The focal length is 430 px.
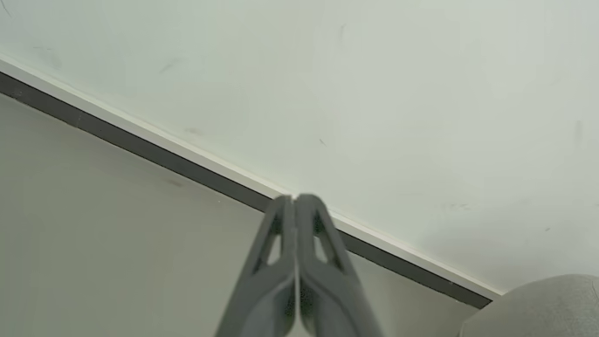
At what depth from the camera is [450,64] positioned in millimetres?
659

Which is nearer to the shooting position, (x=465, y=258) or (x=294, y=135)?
(x=294, y=135)

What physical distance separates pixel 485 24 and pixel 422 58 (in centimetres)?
9.7

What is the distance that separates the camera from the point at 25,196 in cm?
60.3

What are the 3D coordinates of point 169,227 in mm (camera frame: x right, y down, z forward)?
(-213, 97, 701)

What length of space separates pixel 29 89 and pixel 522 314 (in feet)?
2.796

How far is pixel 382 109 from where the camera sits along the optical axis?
709mm

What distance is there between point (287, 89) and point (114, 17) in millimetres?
284

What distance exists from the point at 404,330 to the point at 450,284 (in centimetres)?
19.0

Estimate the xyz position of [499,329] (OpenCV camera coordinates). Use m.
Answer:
(0.300, 0.241, 0.639)

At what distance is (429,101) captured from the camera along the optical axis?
698 mm

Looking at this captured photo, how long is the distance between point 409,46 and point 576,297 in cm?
42.3

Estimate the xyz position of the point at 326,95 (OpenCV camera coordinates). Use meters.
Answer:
(0.044, -0.119, 0.697)

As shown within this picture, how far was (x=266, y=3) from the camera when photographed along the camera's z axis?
61.7 cm

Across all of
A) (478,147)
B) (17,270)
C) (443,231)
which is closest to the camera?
(17,270)

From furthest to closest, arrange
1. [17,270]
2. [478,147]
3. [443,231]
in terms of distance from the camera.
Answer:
1. [443,231]
2. [478,147]
3. [17,270]

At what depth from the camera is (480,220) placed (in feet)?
2.762

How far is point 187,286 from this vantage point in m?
0.639

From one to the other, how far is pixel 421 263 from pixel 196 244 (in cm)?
47.5

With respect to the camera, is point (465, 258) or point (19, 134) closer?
point (19, 134)

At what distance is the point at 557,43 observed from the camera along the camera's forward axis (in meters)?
0.634

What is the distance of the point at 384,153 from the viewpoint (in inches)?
29.89

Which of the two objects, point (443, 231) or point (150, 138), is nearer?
point (150, 138)
